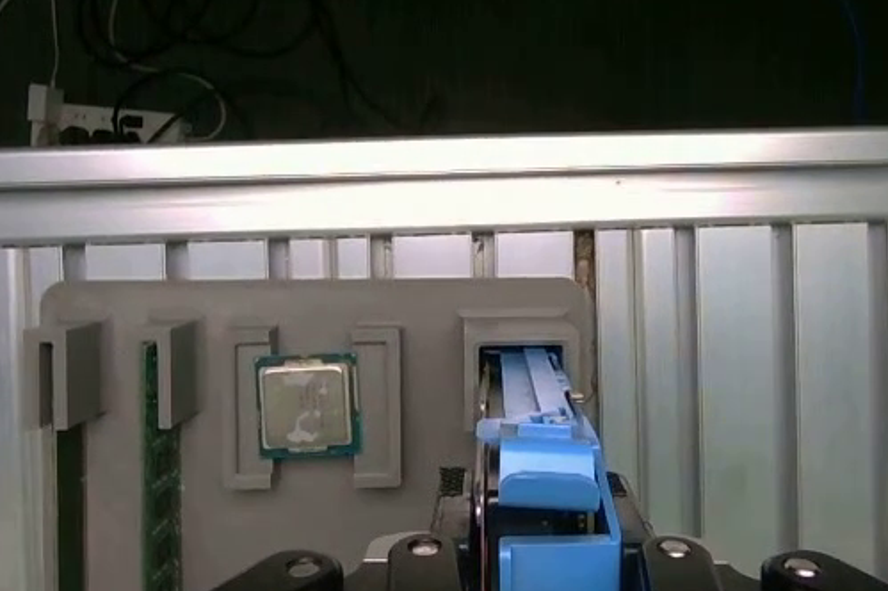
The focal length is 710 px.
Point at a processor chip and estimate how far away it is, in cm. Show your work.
Location: (306, 394)
Opposite edges: (305, 358), (310, 456)
Apparent size = √((310 − 305)² + (456 − 358)²) = 98 px
Actual size ≈ 3.6 cm
Distance = focal length × actual size ÷ apparent size = 710 × 3.6 ÷ 98 = 26.1 cm
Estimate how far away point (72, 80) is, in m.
1.094
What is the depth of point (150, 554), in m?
0.242
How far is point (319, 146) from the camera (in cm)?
27.4
